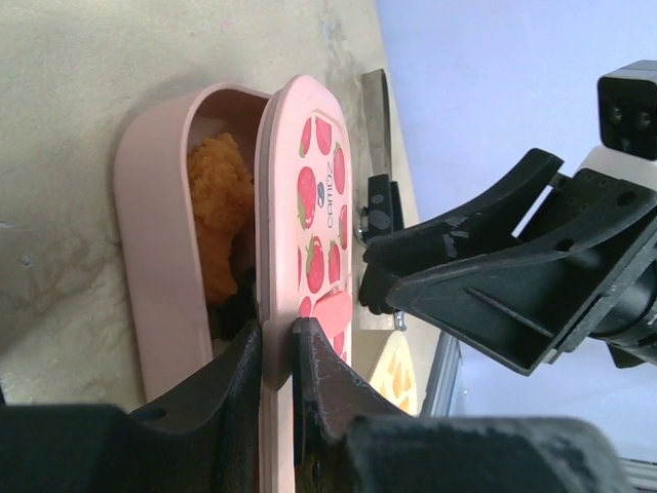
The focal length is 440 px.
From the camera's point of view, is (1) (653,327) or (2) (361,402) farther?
(1) (653,327)

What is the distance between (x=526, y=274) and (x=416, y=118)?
1.378 ft

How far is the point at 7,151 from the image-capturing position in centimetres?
13.7

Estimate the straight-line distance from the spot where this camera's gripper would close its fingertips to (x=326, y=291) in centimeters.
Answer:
3.0

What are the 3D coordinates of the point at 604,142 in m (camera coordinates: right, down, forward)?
(0.153, -0.058, 0.250)

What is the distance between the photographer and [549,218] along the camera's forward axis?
24.9 centimetres

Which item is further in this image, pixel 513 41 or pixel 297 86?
pixel 513 41

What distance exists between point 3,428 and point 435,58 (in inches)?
23.07

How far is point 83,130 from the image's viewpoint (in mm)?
161

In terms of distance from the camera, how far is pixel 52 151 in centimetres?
15.1

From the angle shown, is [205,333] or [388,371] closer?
[205,333]

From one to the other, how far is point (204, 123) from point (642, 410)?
796mm

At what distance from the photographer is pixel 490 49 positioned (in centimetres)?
51.8

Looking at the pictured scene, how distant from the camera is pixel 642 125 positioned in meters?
0.22

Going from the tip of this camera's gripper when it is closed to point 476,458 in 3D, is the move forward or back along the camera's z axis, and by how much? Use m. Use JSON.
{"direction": "back", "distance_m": 0.115}

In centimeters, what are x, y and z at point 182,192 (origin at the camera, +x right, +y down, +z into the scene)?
(-5.2, -1.9, 15.3)

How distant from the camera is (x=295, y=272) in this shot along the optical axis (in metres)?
0.15

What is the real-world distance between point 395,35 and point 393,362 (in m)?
0.41

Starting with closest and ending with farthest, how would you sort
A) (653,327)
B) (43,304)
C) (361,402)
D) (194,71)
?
(361,402), (43,304), (194,71), (653,327)

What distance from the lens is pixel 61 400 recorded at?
14.9 cm

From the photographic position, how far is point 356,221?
401 mm

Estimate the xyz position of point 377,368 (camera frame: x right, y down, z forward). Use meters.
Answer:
(0.032, 0.081, 0.293)

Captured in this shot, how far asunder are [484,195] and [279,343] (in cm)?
17.3

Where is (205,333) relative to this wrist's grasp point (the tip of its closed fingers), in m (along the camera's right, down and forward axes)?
(-0.030, 0.006, 0.011)

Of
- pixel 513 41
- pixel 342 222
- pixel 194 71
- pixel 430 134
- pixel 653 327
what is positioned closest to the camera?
pixel 342 222

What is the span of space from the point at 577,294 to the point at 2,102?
0.24m

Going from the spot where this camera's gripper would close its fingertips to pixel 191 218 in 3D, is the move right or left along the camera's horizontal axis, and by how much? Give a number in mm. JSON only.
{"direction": "left", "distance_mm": 34}
